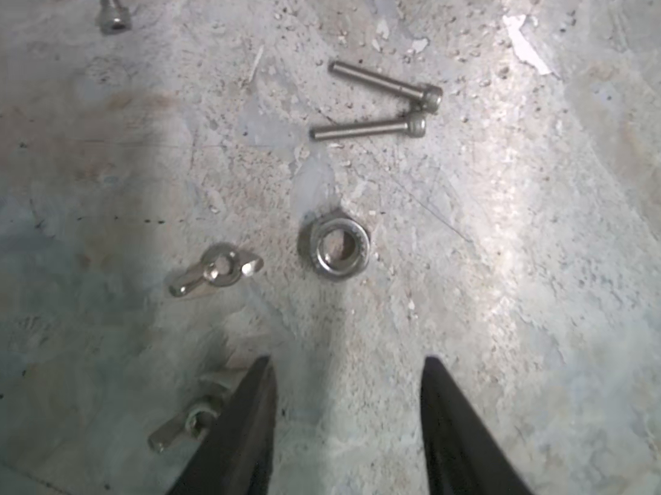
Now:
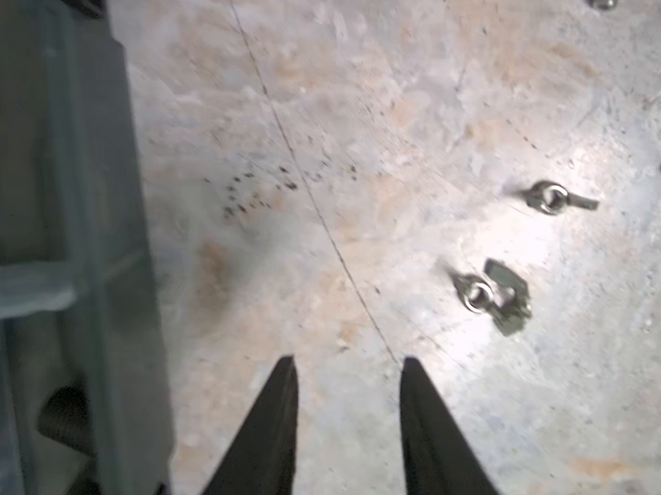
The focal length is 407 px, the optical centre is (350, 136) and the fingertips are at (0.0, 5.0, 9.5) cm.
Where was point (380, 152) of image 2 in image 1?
[7, 350]
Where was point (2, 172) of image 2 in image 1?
out of view
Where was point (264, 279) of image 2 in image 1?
out of view
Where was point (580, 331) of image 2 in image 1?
[345, 368]
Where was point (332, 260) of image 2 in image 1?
[38, 491]
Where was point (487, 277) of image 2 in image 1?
[207, 389]
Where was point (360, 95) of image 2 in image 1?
out of view
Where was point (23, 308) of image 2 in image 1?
out of view
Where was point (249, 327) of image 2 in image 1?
out of view
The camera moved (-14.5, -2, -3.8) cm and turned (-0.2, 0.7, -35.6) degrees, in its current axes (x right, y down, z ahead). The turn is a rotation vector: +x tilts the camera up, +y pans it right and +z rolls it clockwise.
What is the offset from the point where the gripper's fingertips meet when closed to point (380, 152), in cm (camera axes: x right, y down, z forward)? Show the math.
Match in image 1: (7, 350)
Lens distortion: small
With the camera's turn undone = (7, 350) rotated by (0.2, -0.7, 35.6) degrees = (-62, 107)
Disparity in x = -62 - 380 = -442 px
Pixels from centre = -62 - 350 = -412 px
Depth = (focal length × move right - pixels from centre × move ahead) / disparity = (407 × (-14.5) - (-412) × (-3.8)) / (-442) = (-5901.5 - 1565.6) / (-442) = -7467.1 / (-442) = 16.9 cm
Right of the camera = (x - centre x) × depth / focal length = (380 - 350) × 16.9 / 407 = 1.2 cm
Down from the camera = (y - centre y) × depth / focal length = (152 - 136) × 16.9 / 407 = 0.7 cm
From the fingertips = (right, down, depth) - fingertips = (1.2, 0.7, 16.9) - (0.0, 5.0, 9.5) = (1.2, -4.3, 7.4) cm
Between the fingers? no
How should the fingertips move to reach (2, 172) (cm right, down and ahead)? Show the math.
Match in image 1: out of view, so can't triangulate
Depth ≈ 16.0 cm
Right of the camera = (x - centre x) × depth / focal length = (2 - 350) × 16.0 / 407 = -13.7 cm
Down from the camera = (y - centre y) × depth / focal length = (172 - 136) × 16.0 / 407 = 1.4 cm
From the fingertips = (right, down, depth) - fingertips = (-13.7, 1.4, 16.0) - (0.0, 5.0, 9.5) = (-13.7, -3.6, 6.5) cm
Between the fingers? no
